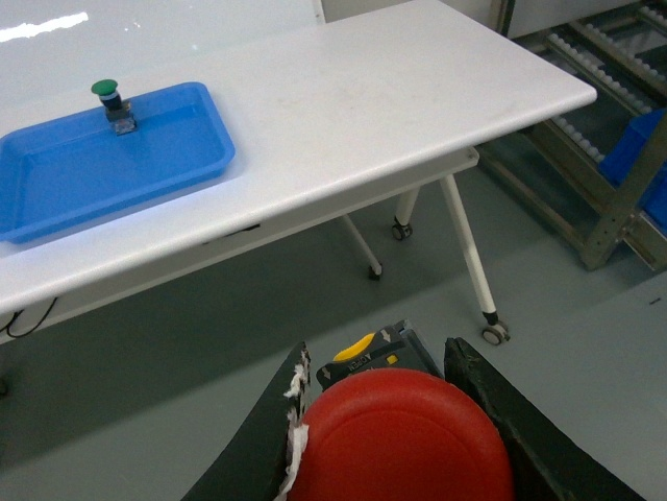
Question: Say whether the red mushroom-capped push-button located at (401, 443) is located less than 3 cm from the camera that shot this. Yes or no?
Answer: No

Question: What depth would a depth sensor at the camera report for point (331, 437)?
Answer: Approximately 7.1 cm

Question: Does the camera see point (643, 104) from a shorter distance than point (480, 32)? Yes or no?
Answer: No

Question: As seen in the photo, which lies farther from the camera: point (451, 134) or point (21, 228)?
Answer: Point (451, 134)

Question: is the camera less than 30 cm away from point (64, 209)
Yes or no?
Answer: No

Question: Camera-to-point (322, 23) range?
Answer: Approximately 92.3 cm

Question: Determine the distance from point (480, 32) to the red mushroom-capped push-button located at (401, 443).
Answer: Approximately 93.0 cm

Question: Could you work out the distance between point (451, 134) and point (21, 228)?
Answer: Approximately 59.5 cm

